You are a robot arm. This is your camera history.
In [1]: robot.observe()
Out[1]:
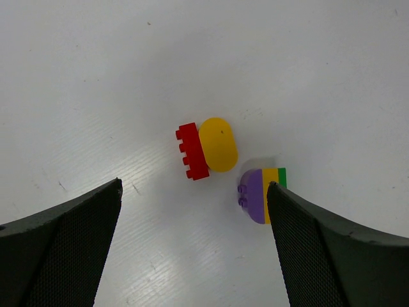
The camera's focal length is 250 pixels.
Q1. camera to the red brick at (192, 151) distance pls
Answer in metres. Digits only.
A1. 0.283

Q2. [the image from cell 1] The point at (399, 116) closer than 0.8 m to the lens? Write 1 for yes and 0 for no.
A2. 1

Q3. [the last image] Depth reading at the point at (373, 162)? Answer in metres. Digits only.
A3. 0.338

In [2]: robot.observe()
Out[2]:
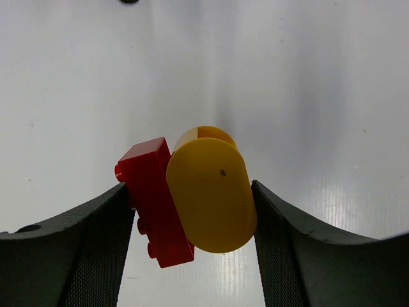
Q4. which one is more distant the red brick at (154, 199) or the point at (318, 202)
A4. point at (318, 202)

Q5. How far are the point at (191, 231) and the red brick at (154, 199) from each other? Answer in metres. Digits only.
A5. 0.024

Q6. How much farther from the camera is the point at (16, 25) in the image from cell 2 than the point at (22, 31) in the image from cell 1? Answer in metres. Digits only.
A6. 0.082

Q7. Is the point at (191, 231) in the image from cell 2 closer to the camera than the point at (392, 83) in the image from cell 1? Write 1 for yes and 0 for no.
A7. 1

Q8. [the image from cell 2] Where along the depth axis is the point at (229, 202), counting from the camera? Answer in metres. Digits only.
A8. 0.116

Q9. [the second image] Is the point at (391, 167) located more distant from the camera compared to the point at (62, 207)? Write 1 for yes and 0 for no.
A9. 0

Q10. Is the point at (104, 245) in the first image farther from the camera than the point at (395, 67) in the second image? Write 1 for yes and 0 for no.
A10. 0

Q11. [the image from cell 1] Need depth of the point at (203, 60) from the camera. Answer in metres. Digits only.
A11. 0.320

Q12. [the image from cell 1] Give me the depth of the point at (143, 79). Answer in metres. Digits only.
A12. 0.311

